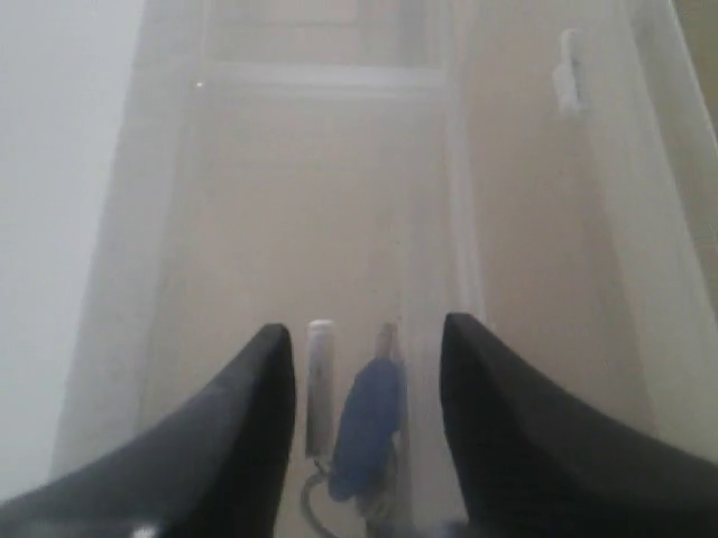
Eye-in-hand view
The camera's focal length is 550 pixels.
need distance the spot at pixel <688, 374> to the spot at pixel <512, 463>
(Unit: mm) 140 mm
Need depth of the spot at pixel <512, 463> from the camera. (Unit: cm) 6.5 cm
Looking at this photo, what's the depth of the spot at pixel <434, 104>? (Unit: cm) 18.9 cm
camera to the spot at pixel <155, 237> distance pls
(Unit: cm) 15.2 cm
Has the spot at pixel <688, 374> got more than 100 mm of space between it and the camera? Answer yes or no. yes
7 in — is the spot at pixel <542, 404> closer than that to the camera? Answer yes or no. yes
